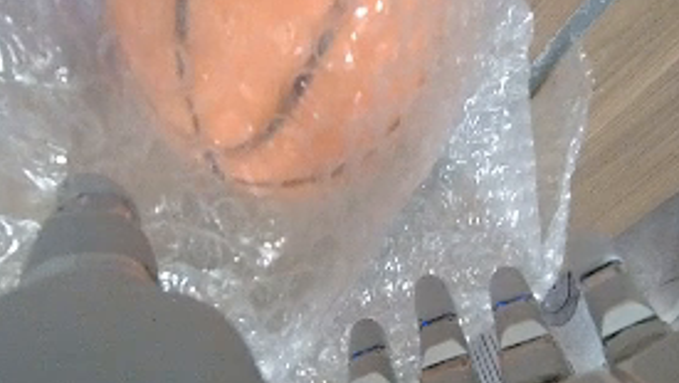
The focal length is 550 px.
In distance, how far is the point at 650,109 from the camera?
15.99 inches

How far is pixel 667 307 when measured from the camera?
0.509 meters

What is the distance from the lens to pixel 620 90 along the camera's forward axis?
1.250ft

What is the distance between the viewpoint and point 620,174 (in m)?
0.464
